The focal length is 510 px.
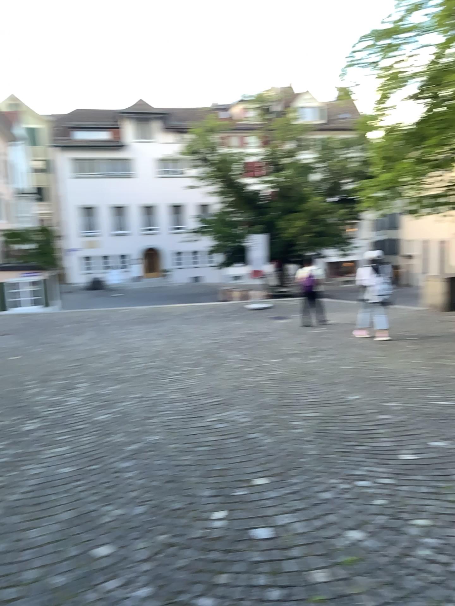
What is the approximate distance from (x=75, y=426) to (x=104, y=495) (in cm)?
156

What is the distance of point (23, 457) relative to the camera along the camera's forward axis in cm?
375

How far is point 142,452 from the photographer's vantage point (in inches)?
147

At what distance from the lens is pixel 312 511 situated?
268 cm

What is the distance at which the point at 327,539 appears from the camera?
94.3 inches

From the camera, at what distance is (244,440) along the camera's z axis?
387 cm

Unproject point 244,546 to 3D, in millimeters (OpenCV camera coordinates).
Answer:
(82, 1174, 2377)

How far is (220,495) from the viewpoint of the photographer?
294 cm

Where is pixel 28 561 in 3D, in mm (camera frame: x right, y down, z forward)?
(-921, 1233, 2361)

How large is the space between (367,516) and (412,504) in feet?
0.96

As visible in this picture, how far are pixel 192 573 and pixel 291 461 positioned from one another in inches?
52.5

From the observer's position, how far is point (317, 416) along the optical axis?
4.38 metres

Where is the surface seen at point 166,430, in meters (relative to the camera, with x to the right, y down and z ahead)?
(-0.50, 1.11, 4.20)

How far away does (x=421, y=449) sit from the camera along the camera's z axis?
3.49 meters

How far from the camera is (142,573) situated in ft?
7.28
